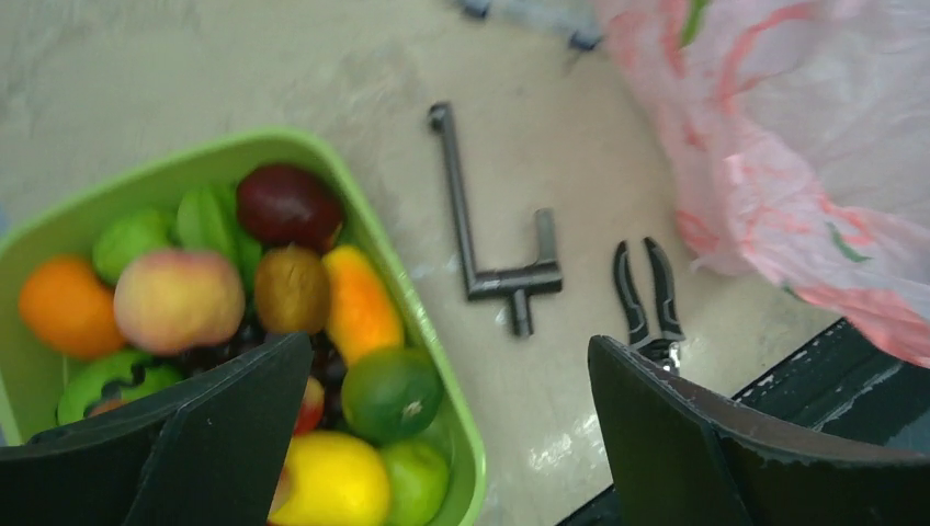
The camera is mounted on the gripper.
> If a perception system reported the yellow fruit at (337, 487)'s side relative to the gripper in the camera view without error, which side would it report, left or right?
left
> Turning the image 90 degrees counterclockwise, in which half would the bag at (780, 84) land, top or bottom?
top
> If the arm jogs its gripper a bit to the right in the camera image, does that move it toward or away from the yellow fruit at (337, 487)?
away from
